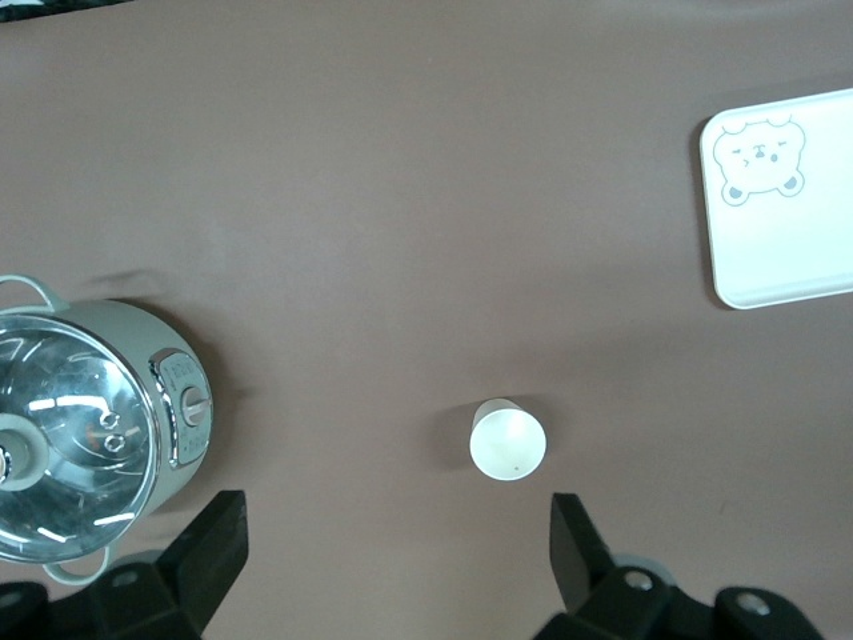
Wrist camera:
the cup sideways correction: 8.9 cm to the right.
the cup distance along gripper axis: 36.0 cm.
